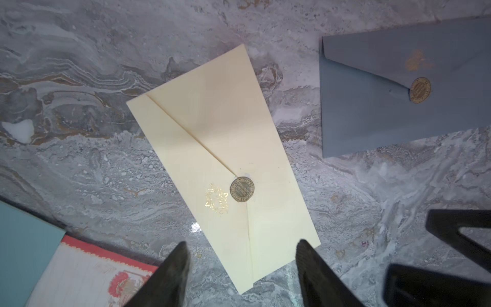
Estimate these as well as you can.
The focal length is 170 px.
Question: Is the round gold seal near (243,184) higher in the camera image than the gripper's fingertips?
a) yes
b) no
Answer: a

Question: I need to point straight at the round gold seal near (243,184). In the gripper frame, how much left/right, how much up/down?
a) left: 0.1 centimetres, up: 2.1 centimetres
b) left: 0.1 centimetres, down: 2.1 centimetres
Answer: b

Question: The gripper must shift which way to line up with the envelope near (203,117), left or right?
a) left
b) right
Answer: a

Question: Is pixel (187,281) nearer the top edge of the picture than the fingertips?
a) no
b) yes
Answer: a

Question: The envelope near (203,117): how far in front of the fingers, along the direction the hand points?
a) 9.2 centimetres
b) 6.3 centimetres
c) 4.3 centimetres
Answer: a

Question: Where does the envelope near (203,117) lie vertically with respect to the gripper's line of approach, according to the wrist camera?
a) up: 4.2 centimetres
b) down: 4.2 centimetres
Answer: a

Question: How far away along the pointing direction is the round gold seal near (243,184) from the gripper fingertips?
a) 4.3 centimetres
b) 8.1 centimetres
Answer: b

